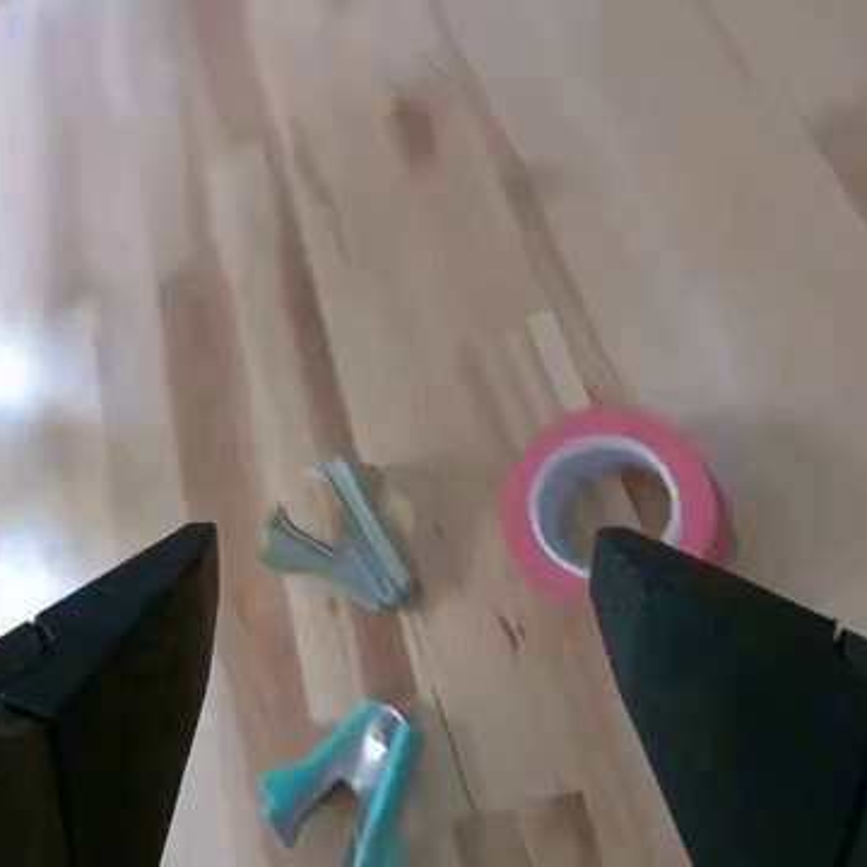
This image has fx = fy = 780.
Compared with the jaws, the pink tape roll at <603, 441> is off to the right.
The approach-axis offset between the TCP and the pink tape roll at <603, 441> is 12.1 centimetres.
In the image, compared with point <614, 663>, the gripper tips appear higher.
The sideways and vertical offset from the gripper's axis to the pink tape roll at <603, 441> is 6.8 centimetres right and 2.4 centimetres down.
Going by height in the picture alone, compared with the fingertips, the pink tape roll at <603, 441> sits higher.
